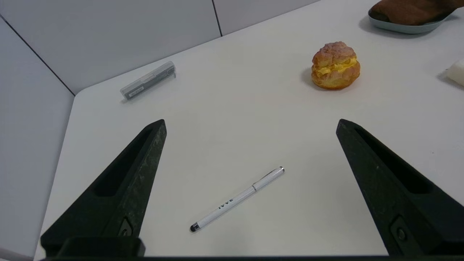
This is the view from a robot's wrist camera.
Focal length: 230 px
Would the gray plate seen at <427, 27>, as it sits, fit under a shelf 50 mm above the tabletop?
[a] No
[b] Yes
b
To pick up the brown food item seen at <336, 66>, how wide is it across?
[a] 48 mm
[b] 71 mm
b
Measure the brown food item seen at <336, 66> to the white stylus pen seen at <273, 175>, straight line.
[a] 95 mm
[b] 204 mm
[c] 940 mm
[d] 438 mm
b
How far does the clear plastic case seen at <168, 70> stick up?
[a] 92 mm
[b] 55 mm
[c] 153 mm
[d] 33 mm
d
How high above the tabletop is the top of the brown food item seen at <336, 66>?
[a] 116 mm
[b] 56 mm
b
